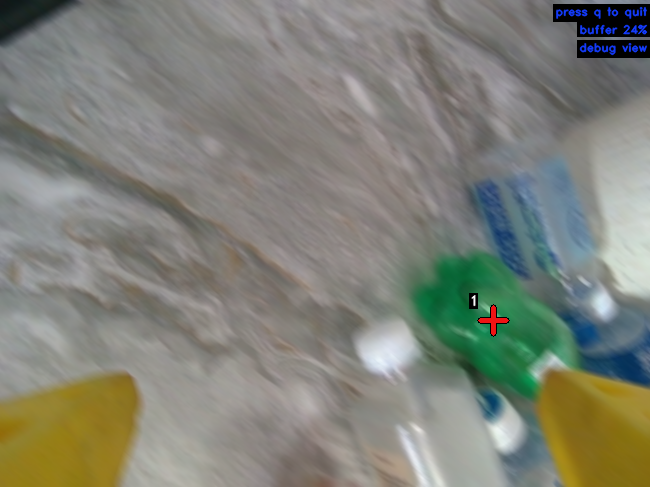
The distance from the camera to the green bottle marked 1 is 223 mm.
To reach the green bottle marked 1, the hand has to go right.
